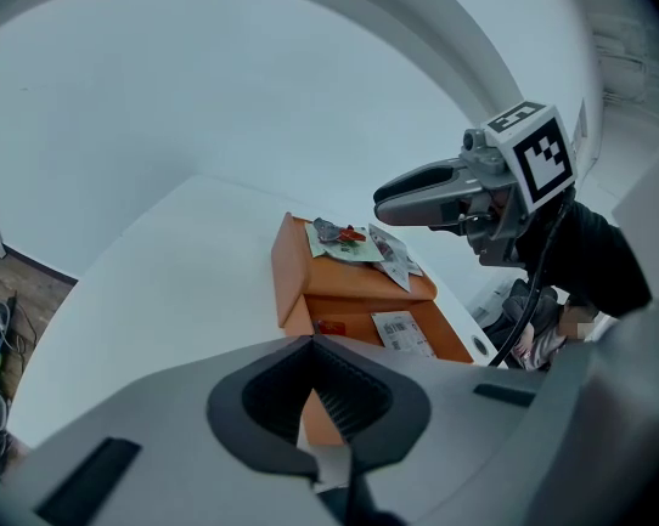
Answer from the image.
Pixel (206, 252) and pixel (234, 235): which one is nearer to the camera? pixel (206, 252)
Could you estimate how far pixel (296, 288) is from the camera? 181 millimeters
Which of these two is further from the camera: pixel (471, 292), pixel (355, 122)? pixel (471, 292)
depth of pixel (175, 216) 247 millimeters
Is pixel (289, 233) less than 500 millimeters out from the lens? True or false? true
